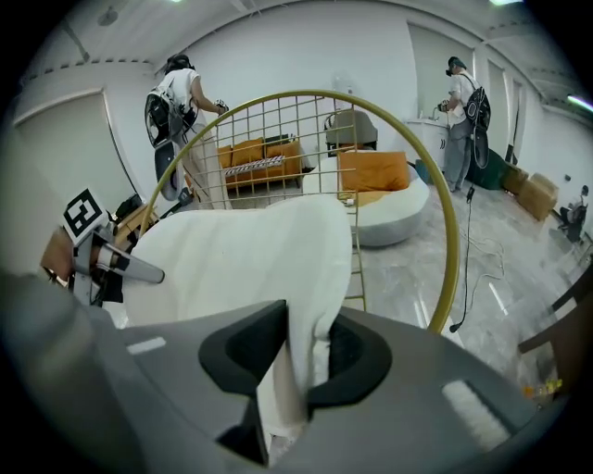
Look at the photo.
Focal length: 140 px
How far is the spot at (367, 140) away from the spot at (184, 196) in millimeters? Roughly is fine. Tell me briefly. Roughly 3028 millimeters in a straight line.
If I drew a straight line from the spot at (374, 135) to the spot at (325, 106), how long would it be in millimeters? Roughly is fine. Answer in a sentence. That's roughly 1069 millimeters.
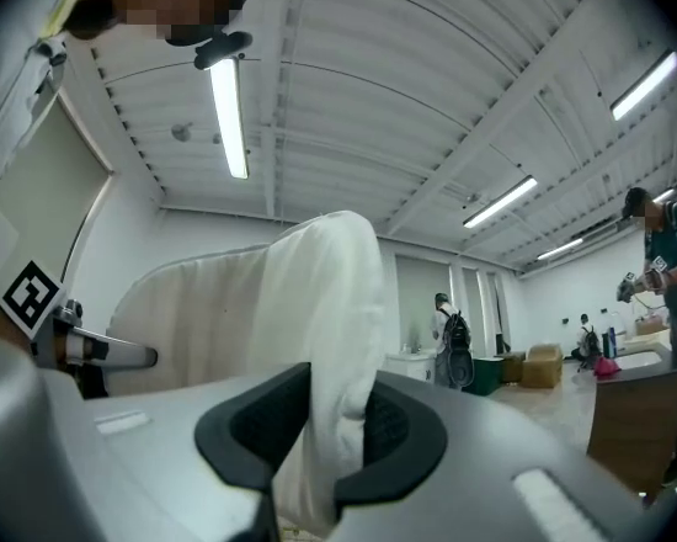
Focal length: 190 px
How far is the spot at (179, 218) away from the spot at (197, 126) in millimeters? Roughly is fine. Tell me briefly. Roughly 1662 millimeters in a straight line.
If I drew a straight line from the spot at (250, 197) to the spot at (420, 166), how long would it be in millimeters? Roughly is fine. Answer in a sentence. That's roughly 2422 millimeters.
